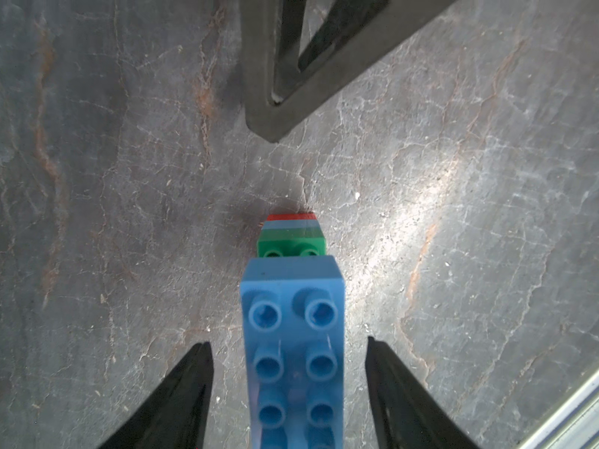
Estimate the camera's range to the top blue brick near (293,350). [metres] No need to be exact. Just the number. 0.08
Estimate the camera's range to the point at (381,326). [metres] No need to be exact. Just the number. 0.19
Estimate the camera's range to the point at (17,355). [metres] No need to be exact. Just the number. 0.18
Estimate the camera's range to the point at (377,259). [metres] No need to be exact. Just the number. 0.18
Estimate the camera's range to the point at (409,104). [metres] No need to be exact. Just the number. 0.16
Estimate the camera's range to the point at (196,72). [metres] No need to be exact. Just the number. 0.15
